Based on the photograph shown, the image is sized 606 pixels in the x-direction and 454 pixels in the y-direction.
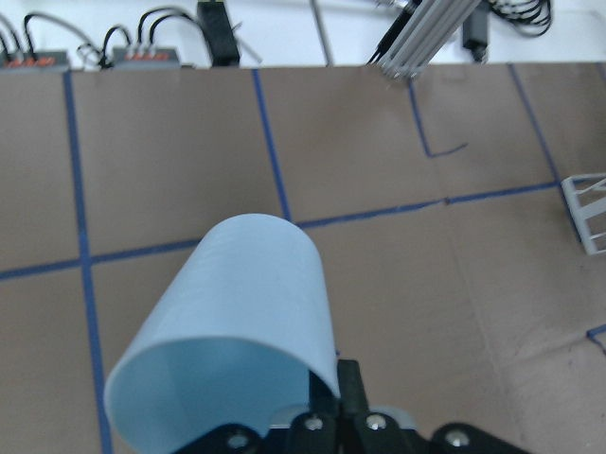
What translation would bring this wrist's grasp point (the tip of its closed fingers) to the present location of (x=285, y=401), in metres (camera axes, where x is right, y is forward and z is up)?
(-0.020, 0.004, -0.007)

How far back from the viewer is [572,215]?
2.357 feet

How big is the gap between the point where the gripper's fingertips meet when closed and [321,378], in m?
0.02

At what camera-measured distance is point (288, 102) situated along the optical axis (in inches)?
24.50

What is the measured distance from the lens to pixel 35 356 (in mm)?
420

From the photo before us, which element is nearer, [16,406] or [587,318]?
[16,406]

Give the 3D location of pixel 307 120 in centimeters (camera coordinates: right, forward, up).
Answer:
(0.3, 62.2, 15.4)

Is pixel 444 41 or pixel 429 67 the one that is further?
pixel 429 67

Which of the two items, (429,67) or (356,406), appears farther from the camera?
(429,67)

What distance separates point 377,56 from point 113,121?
418mm

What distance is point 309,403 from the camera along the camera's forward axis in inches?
5.16

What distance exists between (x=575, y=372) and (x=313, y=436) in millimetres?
639

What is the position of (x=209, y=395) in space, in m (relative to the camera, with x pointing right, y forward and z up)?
(-0.036, 0.163, -0.062)

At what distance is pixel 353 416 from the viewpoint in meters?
0.12

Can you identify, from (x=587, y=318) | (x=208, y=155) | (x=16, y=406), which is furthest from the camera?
(x=587, y=318)

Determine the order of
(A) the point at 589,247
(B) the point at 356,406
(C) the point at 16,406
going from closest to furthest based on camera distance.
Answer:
(B) the point at 356,406
(C) the point at 16,406
(A) the point at 589,247

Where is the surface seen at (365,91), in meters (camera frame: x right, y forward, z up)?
(0.092, 0.669, 0.210)

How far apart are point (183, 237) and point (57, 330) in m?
0.16

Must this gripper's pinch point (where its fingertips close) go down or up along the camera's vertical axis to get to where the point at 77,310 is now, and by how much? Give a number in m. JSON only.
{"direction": "down", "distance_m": 0.026}

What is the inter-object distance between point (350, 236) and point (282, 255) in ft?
1.39

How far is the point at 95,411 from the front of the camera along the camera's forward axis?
0.42 meters

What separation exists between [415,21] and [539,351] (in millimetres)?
486

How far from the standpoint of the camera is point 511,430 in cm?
54.7

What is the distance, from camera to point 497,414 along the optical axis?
549 millimetres

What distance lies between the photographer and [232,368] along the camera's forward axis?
17.1cm

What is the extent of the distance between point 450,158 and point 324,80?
225mm

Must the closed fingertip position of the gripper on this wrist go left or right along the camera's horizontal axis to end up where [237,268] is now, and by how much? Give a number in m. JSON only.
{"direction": "left", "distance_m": 0.035}
